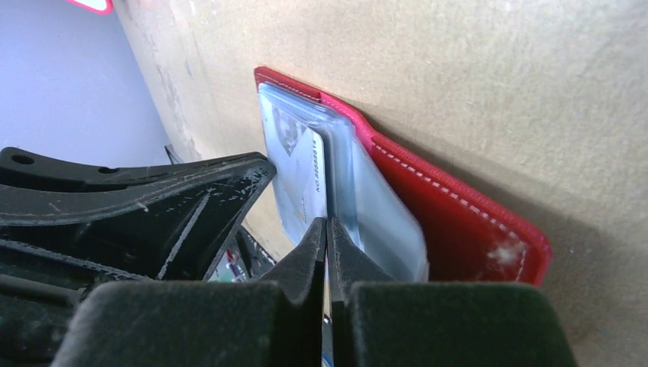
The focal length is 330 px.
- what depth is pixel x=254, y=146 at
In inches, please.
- Pixel x=254, y=146 sits about 9.3 inches away.
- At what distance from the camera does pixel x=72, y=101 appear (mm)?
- About 562 millimeters.
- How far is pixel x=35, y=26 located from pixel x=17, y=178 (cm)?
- Just about 54.0 centimeters.
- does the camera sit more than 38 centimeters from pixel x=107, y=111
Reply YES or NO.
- YES
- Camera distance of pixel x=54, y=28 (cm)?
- Around 51.7 centimeters.
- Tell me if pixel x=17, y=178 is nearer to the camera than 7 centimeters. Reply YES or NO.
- NO
